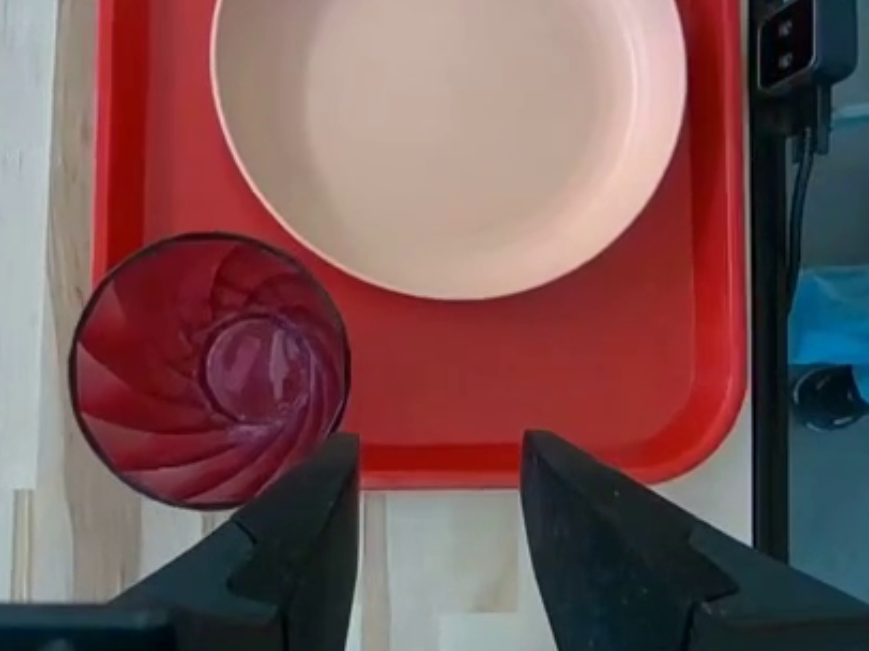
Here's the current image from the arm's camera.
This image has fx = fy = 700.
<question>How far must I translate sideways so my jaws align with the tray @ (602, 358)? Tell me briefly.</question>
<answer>Something like 4.5 in right.</answer>
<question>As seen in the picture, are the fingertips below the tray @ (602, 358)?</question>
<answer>Yes.</answer>
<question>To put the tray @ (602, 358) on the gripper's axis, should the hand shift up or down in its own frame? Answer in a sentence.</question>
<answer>It's down in the gripper's frame.</answer>
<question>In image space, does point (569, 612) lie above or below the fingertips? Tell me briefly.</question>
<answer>Point (569, 612) appears below the fingertips in the 2D image.</answer>
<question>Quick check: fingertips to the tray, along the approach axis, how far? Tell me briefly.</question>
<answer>Looks like 11.0 in.</answer>
